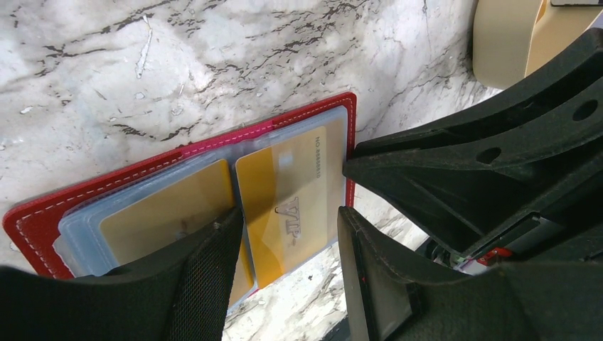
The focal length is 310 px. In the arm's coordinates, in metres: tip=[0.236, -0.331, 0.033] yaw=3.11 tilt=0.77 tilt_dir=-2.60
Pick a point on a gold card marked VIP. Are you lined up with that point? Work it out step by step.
Gold card marked VIP: at (291, 192)
Where the gripper would land if lowered vertically: (272, 200)
Offset right in the picture: about 0.013 m
Offset up in the picture: about -0.001 m
Picture right, in the arm's axes = (cos(yaw), sin(yaw)) = (cos(3.11), sin(3.11)) = (-1.000, 0.032)
Picture up, in the arm's axes = (-sin(yaw), cos(yaw)) = (-0.032, -1.000)
Move = offset right * picture right + offset up * picture up = 0.013 * (-1.000, 0.032) + (-0.001) * (-0.032, -1.000) = (-0.013, 0.001) m
Target = tip + move = (0.236, -0.331) + (-0.013, 0.001) = (0.223, -0.330) m
Length of the move = sqrt((-0.013)^2 + 0.001^2) = 0.013 m
Lined up (within 0.02 m)? 0.013 < 0.02, so yes
